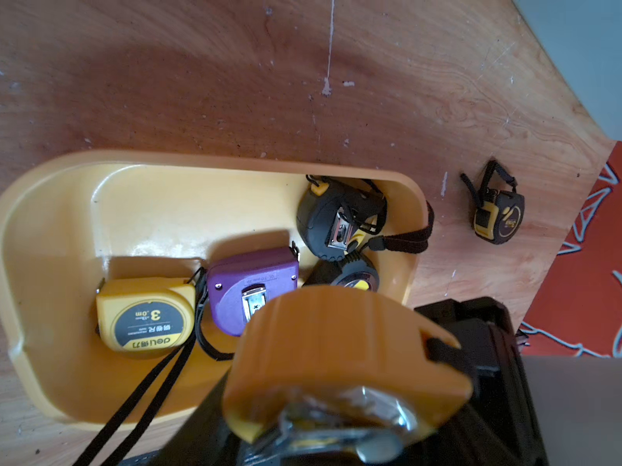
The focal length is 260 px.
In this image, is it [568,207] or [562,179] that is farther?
[568,207]

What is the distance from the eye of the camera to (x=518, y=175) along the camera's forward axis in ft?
1.113

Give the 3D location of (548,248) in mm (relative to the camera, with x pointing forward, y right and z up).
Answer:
(465, 453, -28)

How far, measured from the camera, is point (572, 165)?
384 mm

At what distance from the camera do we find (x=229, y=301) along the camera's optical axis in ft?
0.675

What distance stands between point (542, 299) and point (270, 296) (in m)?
0.680

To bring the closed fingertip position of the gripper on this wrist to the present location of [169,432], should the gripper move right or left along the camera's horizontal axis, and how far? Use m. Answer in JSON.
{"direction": "left", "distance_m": 0.052}

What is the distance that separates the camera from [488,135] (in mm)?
288

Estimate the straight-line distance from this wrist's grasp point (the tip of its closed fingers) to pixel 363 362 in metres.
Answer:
0.044

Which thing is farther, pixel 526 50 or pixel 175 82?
pixel 526 50

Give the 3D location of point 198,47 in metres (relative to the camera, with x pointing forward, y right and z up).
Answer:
(0.164, -0.069, 0.108)

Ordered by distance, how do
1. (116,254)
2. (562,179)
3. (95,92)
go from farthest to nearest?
(562,179), (116,254), (95,92)

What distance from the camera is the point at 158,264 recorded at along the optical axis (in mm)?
205

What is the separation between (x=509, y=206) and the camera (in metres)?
0.303

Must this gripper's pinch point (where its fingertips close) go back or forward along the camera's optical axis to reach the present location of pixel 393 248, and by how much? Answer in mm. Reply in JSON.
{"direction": "forward", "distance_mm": 126}

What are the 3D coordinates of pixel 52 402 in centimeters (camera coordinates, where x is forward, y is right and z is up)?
(15.1, -13.7, -8.5)

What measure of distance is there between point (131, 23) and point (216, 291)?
16.1 centimetres

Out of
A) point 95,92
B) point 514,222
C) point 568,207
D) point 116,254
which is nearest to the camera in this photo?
point 95,92

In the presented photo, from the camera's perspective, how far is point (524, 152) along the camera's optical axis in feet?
1.069

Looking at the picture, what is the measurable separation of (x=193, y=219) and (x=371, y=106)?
0.169 meters

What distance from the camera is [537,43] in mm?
262

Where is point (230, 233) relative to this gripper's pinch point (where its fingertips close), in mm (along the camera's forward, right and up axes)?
(122, -71, 48)

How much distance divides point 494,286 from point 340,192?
0.394 meters

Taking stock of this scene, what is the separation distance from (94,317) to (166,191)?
92 millimetres

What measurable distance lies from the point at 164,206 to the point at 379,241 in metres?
0.172

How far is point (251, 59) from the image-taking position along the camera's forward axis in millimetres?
176

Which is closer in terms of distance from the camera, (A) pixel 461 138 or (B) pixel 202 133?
(B) pixel 202 133
